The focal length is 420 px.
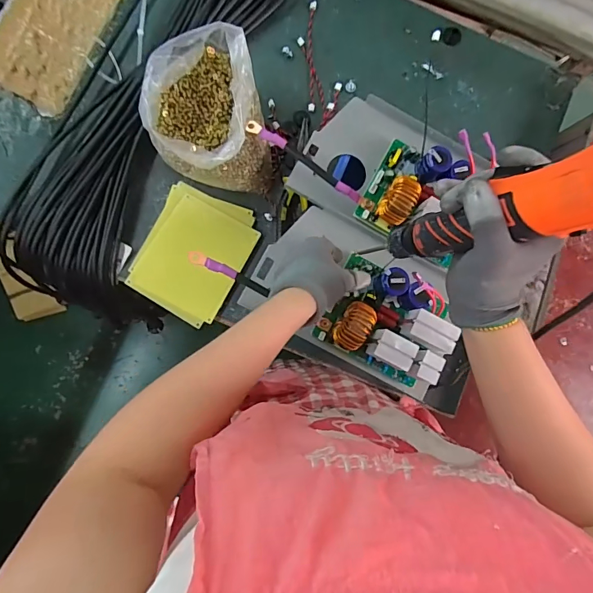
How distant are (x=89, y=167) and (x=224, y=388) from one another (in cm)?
42.1

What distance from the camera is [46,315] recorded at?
50.26 inches

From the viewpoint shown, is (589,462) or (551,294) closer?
(589,462)

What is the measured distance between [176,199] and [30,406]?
100.3 cm

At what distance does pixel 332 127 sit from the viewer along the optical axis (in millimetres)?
577

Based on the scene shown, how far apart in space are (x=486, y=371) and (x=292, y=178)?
342 mm

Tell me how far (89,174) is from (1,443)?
3.627 ft

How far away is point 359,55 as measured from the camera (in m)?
0.67

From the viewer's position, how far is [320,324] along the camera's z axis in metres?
0.53

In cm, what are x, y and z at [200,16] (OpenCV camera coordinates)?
(-14.4, -41.9, 62.5)

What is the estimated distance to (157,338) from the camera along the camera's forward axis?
4.353 ft

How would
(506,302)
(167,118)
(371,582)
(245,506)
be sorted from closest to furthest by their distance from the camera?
(371,582), (245,506), (506,302), (167,118)

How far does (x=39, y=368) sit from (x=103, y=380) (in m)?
0.22

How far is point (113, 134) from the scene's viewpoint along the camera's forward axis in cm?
59.8

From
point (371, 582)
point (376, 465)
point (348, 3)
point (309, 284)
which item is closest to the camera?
point (371, 582)

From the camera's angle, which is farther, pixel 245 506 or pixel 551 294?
pixel 551 294

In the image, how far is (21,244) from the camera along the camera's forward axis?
0.59m

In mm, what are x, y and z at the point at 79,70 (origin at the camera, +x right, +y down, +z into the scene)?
(-320, -333, 614)

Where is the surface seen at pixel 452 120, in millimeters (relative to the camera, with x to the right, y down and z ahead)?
(253, -285, 675)

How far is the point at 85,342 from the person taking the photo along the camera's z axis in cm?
129.4

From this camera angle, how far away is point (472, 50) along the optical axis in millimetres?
684

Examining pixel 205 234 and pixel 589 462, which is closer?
pixel 589 462

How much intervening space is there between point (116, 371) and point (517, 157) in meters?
1.28
